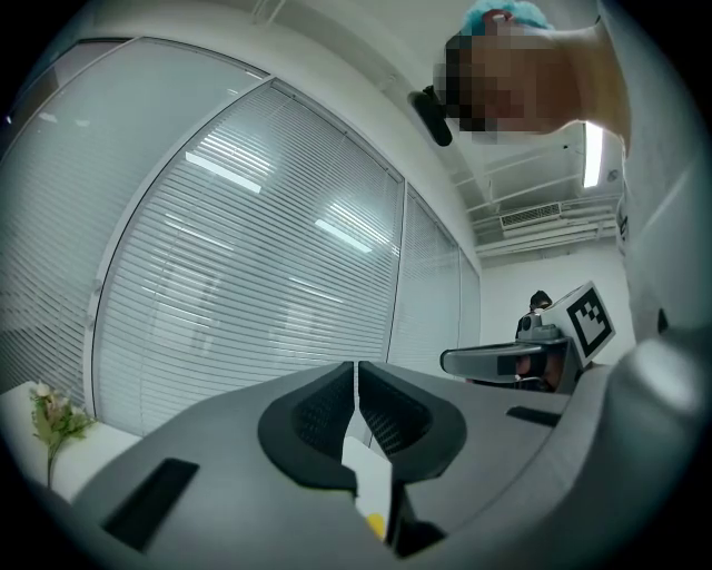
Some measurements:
As for the spot at pixel <337, 325> and the spot at pixel <229, 382>, the farther away is the spot at pixel <337, 325>.
As for the spot at pixel <251, 340> and the spot at pixel <501, 330>, the farther away is the spot at pixel <501, 330>.
As for the spot at pixel <224, 322> and the spot at pixel <412, 206>, the farther away is the spot at pixel <412, 206>.
distance from the spot at pixel <251, 340> to the spot at pixel <403, 217> is roughly 1.01m
The spot at pixel <403, 217> has a depth from the camera of 1.00m.
